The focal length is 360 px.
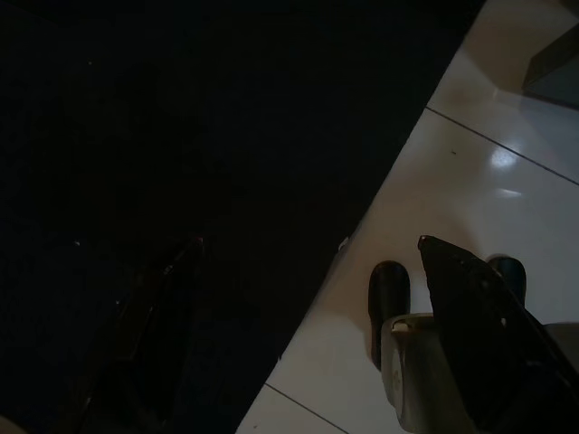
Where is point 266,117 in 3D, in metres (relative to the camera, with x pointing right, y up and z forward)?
(-0.034, 0.145, 0.525)

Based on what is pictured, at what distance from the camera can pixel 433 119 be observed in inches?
21.86

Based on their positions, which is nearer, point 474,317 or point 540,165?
point 474,317

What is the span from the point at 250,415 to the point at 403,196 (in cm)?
42.4

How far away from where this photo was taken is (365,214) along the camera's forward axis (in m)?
0.545

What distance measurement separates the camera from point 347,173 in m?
0.534

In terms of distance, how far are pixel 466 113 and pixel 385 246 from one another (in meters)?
0.241

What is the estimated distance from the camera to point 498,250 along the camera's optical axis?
0.559 meters

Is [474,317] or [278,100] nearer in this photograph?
[474,317]

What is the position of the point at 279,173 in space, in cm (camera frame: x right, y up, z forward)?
(-1.6, 6.5, 53.2)

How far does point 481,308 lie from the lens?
7.5cm

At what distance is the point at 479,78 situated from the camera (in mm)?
555

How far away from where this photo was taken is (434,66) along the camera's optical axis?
0.523m

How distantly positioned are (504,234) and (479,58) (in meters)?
0.275

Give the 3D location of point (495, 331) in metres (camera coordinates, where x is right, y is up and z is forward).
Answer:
(0.041, -0.023, 0.071)

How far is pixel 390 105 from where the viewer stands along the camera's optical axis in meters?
0.527

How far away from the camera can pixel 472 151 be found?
554mm

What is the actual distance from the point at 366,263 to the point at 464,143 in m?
0.239

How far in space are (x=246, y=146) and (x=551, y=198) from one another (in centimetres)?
47.4

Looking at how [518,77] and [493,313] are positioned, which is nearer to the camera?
[493,313]

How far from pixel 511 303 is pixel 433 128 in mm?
537
